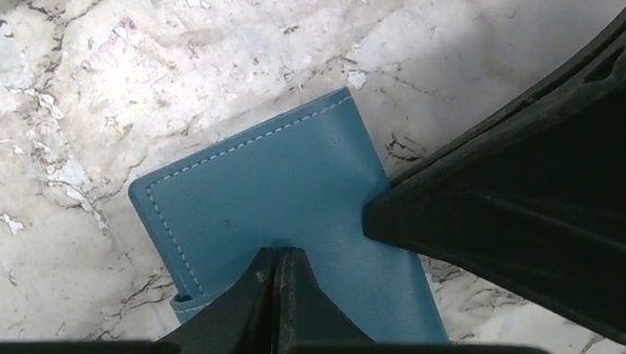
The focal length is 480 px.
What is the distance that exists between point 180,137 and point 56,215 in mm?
50

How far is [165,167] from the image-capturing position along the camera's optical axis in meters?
0.147

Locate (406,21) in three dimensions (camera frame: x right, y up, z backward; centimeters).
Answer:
(3.1, 5.1, -16.2)

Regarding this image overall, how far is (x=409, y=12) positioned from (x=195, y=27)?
70mm

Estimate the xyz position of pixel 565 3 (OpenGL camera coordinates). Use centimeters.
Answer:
(8.6, 5.9, -16.6)

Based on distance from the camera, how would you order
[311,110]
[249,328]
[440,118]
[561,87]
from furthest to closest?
[440,118], [311,110], [561,87], [249,328]

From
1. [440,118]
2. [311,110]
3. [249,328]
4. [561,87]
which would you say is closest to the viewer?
[249,328]

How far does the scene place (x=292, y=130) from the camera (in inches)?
5.73

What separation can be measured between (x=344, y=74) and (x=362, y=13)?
2.0cm

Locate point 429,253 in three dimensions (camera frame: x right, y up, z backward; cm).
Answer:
(3.5, -2.3, -14.5)

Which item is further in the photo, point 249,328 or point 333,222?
point 333,222

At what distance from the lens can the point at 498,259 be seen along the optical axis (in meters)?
0.134

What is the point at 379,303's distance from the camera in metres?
0.157

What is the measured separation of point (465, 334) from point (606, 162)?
97 millimetres

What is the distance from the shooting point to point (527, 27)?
0.545ft

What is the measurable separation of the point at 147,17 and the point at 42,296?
0.102 m

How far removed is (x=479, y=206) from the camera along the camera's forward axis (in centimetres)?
13.1

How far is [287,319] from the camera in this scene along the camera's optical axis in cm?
8.7

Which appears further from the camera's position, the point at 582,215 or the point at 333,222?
the point at 333,222

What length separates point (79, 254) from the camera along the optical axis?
0.162 m

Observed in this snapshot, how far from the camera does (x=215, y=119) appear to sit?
0.525ft

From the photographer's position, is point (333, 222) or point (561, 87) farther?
point (333, 222)
